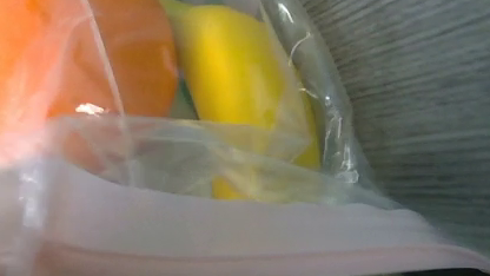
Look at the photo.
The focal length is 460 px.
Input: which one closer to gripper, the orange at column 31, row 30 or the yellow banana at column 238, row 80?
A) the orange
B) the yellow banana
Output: B
